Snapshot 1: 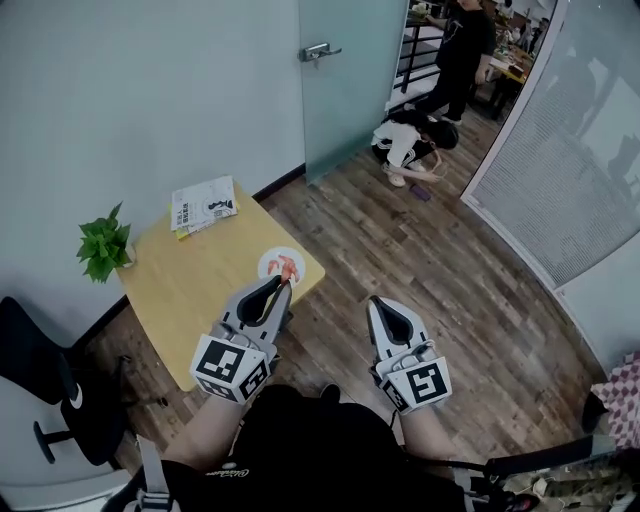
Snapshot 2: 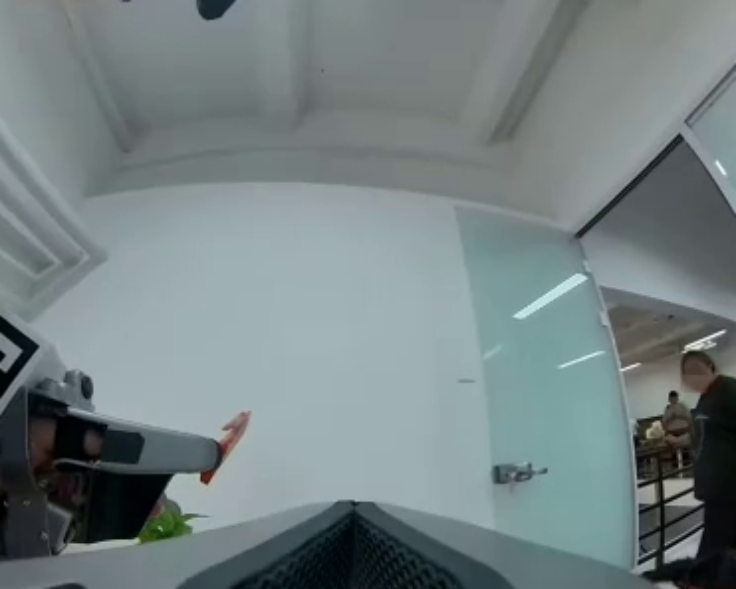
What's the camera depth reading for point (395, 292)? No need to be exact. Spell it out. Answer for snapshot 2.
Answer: one hundred thirty-nine centimetres
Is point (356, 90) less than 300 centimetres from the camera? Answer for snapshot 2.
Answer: yes
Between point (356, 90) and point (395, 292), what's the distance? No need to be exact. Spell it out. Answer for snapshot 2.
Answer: one hundred sixty-six centimetres
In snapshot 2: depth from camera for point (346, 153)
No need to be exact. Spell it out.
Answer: two hundred ten centimetres
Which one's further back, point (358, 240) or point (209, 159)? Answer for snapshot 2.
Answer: point (209, 159)
